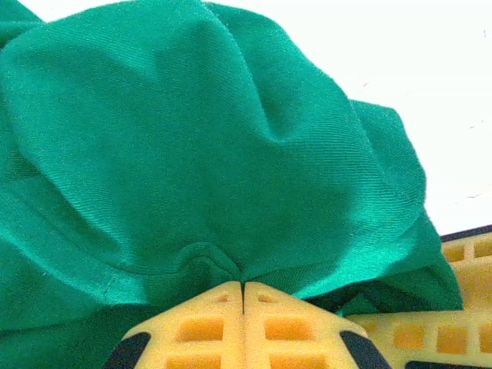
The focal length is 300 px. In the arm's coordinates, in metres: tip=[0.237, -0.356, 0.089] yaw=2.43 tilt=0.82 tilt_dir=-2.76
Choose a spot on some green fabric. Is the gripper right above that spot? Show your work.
Green fabric: at (183, 157)
Going straight down, the gripper lands at: (184, 286)
Gap right in the image: about -0.022 m
Gap up in the image: about 0.043 m
Image right, in the arm's axes = (cos(yaw), sin(yaw)) = (cos(2.43), sin(2.43)) = (-0.757, 0.653)
Image up, in the arm's axes = (-sin(yaw), cos(yaw)) = (-0.653, -0.757)
Move = gap right * image right + gap up * image up = -0.022 * (-0.757, 0.653) + 0.043 * (-0.653, -0.757) = (-0.011, -0.047) m
New position = tip + move = (0.237, -0.356) + (-0.011, -0.047) = (0.226, -0.403) m
Distance to move = sqrt((-0.011)^2 + (-0.047)^2) = 0.048 m
Lined up (within 0.02 m)? 0.048 >= 0.02, so no
